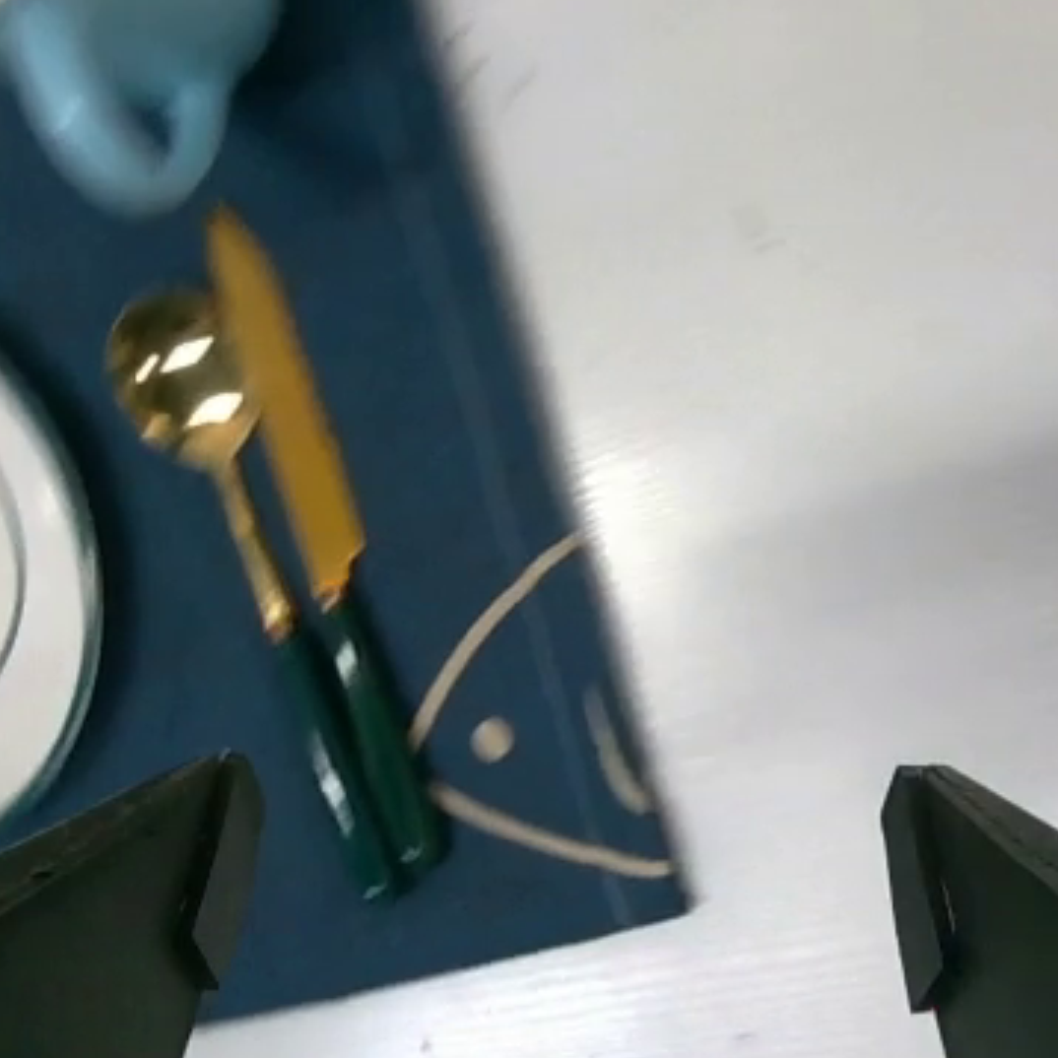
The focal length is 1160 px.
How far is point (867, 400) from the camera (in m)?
0.303
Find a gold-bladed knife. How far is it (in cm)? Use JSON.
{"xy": [305, 459], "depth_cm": 33.0}
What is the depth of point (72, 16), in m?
0.234
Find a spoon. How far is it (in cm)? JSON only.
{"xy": [166, 356], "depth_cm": 32.8}
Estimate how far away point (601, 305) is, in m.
0.311
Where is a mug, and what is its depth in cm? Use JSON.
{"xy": [107, 31], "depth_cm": 24.4}
